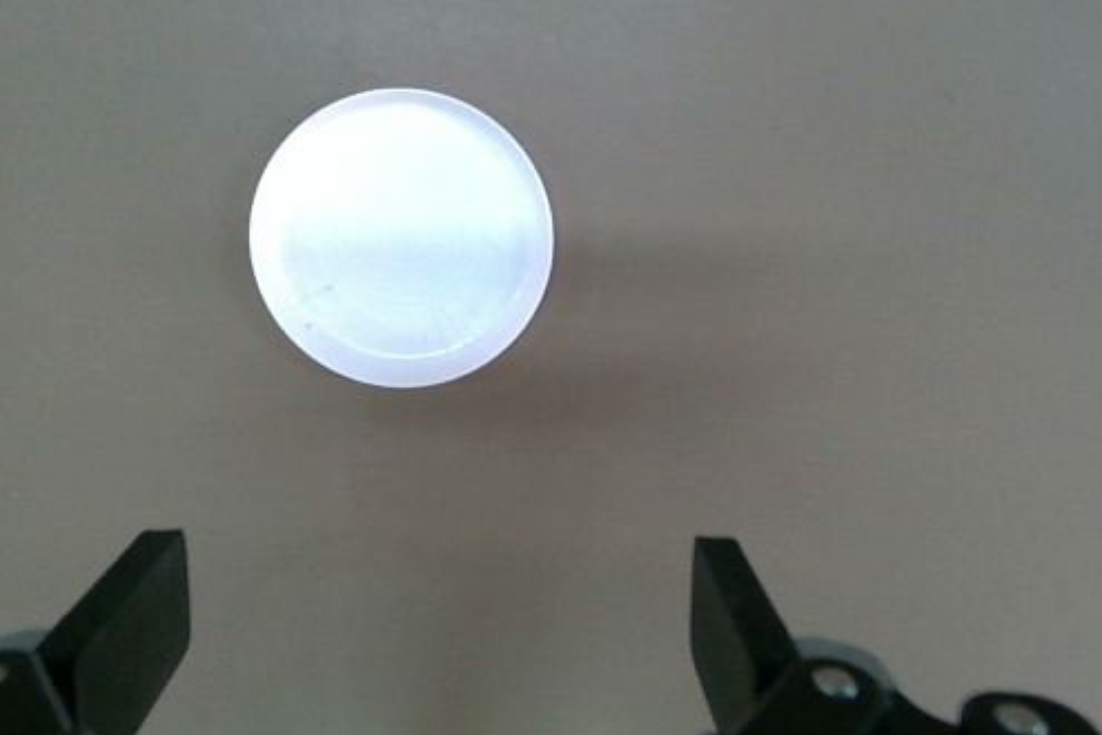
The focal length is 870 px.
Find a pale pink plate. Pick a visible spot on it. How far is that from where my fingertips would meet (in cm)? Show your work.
Where the fingertips would meet: pixel (447, 557), depth ≈ 16.4 cm
Pale pink plate: pixel (404, 234), depth ≈ 53.3 cm
Forward = object depth − fingertip depth = 53.3 − 16.4 = 36.9 cm
Right of the fingertips ≈ -5.1 cm
Down from the fingertips ≈ -6.5 cm
Total distance = √(forward² + right² + down²) = √(36.9² + (-5.1)² + (-6.5)²) = 37.8 cm
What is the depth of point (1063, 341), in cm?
55.7
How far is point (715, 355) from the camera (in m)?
0.555
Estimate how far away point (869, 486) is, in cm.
57.0
